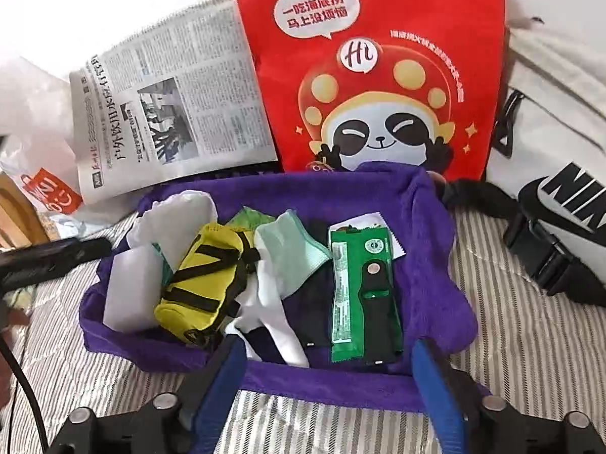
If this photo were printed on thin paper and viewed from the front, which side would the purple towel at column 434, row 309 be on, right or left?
Right
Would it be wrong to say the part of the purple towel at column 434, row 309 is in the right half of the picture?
No
